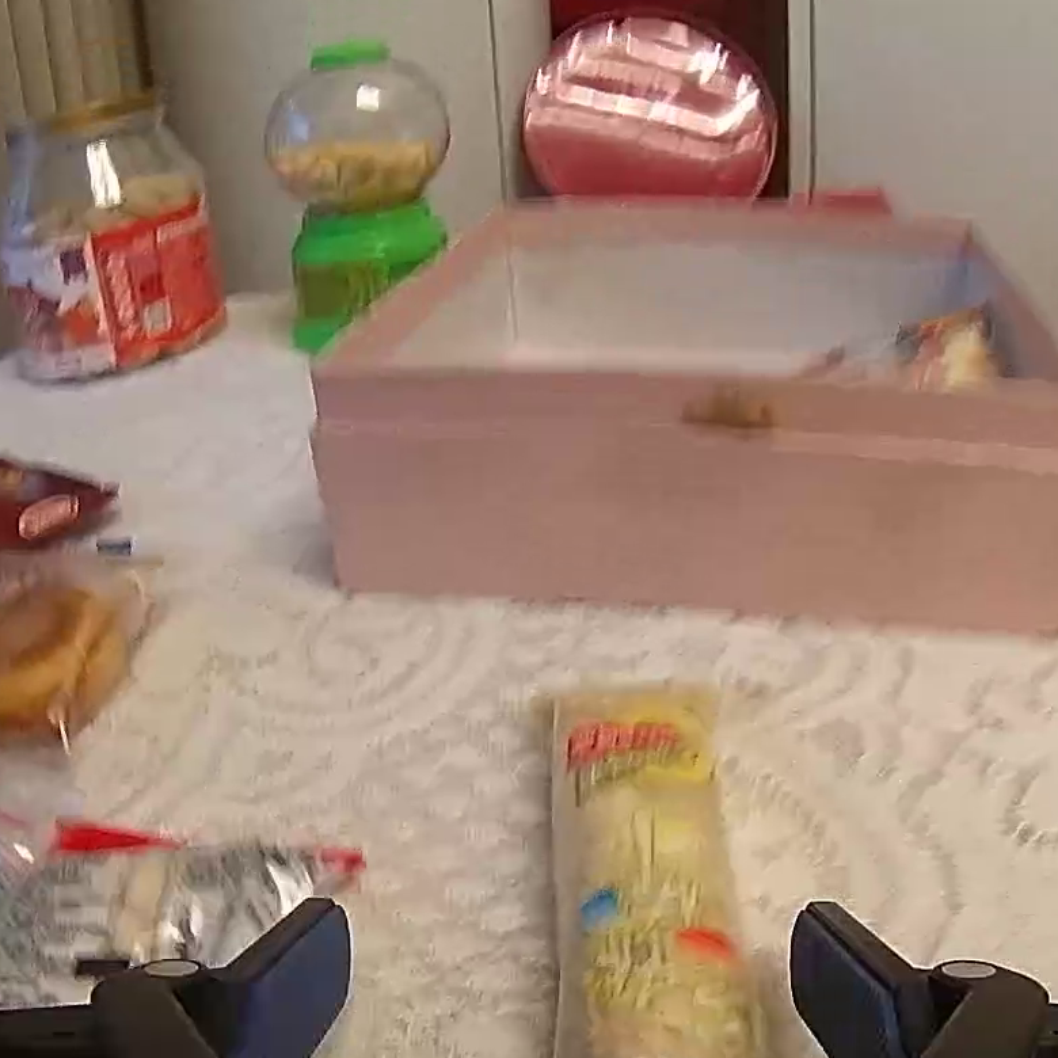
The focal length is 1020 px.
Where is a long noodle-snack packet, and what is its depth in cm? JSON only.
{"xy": [655, 920], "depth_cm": 15.8}
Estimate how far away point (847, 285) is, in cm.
38.2
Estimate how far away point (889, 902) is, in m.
0.178
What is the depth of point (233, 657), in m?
0.263
